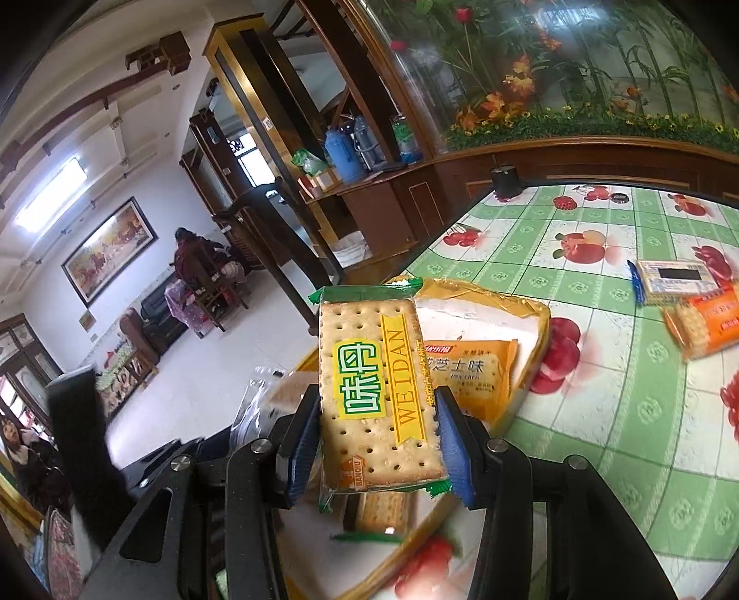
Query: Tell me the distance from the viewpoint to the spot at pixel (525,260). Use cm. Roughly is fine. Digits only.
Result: 32
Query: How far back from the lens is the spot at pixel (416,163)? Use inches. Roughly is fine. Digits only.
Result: 51
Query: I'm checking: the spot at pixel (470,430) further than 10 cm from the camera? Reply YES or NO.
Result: NO
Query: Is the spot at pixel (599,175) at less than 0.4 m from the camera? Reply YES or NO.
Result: NO
